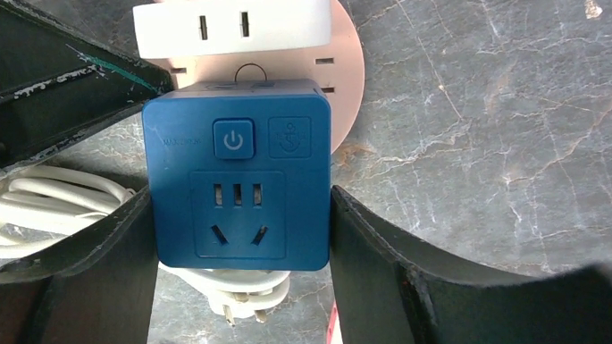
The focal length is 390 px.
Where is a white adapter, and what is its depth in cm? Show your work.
Position in the image: (263, 22)
Endpoints: (135, 31), (330, 17)
Size in the image = √((330 - 135)² + (31 - 17)²) = 196 px
Real size ≈ 7.0 cm
Depth = focal length × real size / size in the image = 390 × 7.0 / 196 = 13.9 cm
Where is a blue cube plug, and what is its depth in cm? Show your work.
Position in the image: (236, 135)
Endpoints: (148, 175), (330, 175)
Size in the image = 330 - 148 = 182 px
Real size ≈ 5.6 cm
Depth = focal length × real size / size in the image = 390 × 5.6 / 182 = 12.0 cm
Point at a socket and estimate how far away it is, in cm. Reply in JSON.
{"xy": [328, 63], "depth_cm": 16.9}
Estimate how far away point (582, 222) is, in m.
0.196
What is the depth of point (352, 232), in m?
0.108
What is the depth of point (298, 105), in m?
0.112
